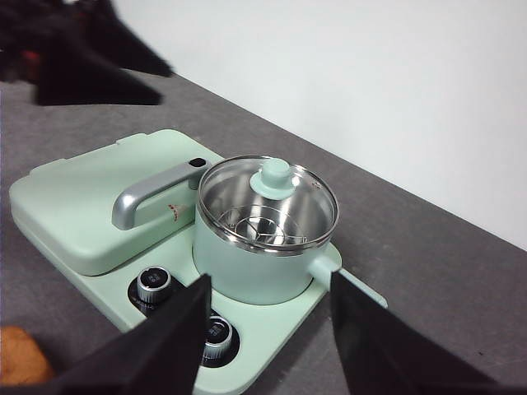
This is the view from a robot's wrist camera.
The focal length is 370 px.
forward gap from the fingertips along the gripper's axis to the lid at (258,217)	0.310 m
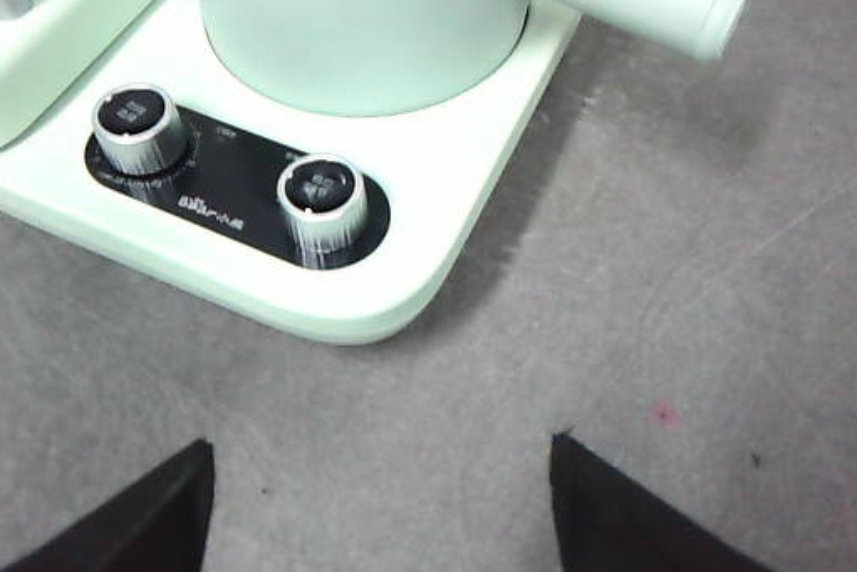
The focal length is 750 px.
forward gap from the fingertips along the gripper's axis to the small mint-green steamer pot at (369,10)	0.192 m
